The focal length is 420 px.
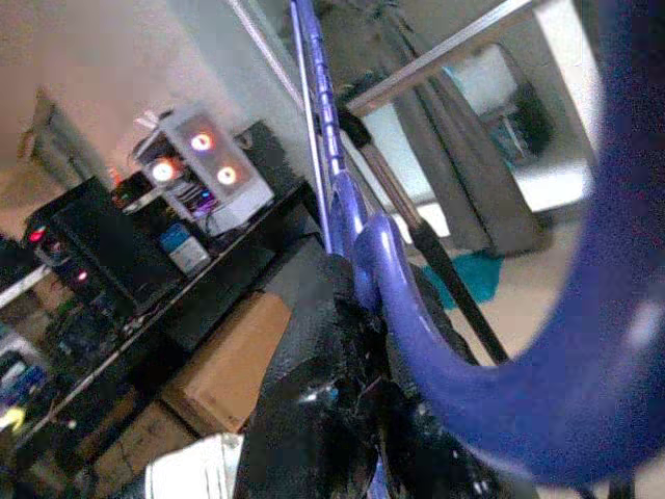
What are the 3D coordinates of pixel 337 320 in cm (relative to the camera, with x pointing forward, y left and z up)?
(6.7, 0.0, -1.2)

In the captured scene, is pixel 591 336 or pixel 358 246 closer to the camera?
pixel 591 336

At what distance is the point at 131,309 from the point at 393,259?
123.0cm

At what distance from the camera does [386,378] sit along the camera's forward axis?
0.067 m

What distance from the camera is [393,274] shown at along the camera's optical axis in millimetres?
67

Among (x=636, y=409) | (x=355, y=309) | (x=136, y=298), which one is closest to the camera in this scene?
(x=636, y=409)

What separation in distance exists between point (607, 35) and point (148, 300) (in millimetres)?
1261

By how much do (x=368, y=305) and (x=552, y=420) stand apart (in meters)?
0.034

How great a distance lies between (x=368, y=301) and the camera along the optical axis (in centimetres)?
7.5

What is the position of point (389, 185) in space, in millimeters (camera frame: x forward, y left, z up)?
(584, -75, 82)

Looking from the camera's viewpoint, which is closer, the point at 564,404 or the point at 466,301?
the point at 564,404

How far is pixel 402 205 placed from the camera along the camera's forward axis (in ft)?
1.926

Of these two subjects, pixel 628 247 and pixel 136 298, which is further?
pixel 136 298

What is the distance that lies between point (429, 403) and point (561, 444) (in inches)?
0.68

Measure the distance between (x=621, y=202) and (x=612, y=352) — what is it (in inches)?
0.69

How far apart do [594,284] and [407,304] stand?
0.97 inches

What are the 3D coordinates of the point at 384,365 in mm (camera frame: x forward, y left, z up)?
(69, -8, -20)

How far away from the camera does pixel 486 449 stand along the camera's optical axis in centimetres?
5.5

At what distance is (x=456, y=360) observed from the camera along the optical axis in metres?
0.060

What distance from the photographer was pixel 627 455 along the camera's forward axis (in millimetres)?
48

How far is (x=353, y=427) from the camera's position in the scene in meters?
0.061

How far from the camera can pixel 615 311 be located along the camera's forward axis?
0.159 feet

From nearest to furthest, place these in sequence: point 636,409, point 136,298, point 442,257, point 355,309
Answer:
point 636,409
point 355,309
point 442,257
point 136,298
